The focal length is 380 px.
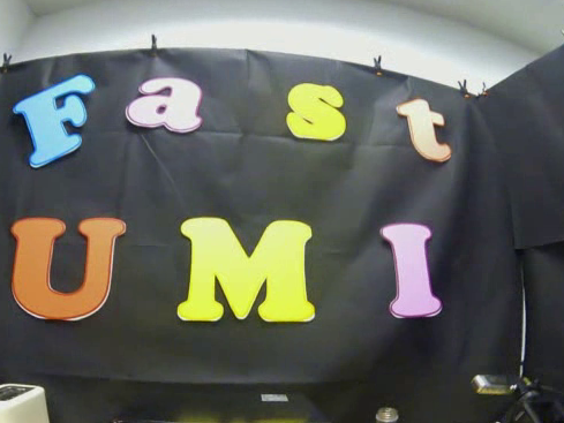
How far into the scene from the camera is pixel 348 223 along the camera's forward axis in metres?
0.941

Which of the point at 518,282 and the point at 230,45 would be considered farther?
the point at 230,45

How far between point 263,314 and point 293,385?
0.208 metres

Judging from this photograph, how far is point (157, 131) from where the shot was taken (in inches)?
37.33

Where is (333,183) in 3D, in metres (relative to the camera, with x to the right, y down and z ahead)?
(0.140, -0.088, 0.991)

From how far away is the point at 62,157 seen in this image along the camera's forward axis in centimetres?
87.2

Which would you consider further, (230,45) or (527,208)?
(230,45)

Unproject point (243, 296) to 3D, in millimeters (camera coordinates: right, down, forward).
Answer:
(-87, 224, 831)

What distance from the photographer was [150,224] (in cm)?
86.1

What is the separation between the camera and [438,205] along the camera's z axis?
995 mm

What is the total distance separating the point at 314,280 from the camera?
0.877 meters

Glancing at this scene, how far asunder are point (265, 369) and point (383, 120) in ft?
2.848

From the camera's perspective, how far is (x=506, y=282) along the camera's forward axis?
0.948 meters

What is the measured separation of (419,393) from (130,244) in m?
0.856

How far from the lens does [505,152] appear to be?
3.622ft

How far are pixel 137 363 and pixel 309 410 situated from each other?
0.449m

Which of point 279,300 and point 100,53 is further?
point 100,53

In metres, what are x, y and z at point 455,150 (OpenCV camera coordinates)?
(0.555, -0.252, 1.093)

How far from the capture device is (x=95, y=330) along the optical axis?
0.726 meters

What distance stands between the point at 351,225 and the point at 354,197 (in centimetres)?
8.8

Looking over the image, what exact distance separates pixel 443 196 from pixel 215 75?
77.3cm
